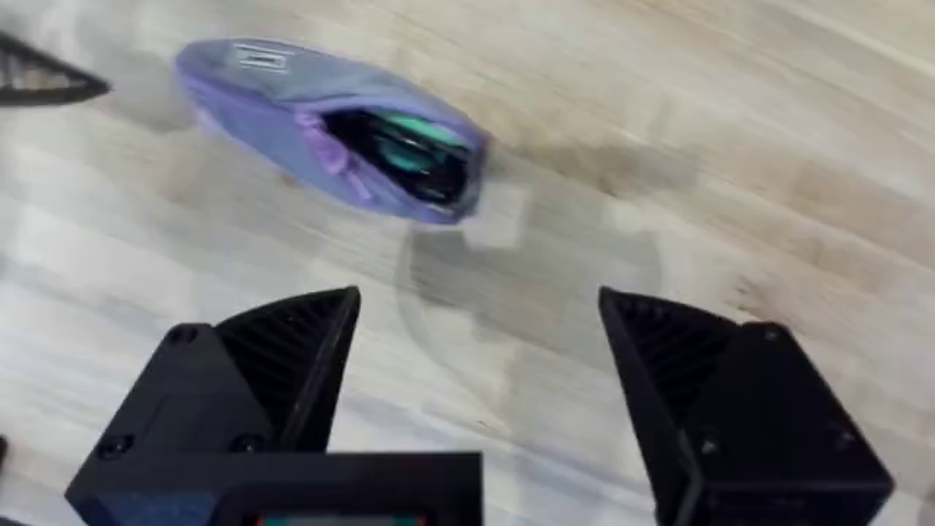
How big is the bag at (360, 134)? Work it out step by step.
Physical size: about 22.9 cm
Edges: (184, 49), (479, 191)
Apparent size = sqrt((479 - 184)^2 + (191 - 49)^2) = 327 px
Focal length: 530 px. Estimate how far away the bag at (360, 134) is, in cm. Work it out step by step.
Distance from the camera = focal length * physical size / apparent size = 530 * 22.9 / 327 = 37.1 cm
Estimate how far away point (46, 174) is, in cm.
42.4
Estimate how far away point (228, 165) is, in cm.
42.5
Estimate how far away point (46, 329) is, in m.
0.441
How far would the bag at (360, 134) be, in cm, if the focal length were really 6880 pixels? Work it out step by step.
Distance from the camera = focal length * physical size / apparent size = 6880 * 22.9 / 327 = 481.8 cm
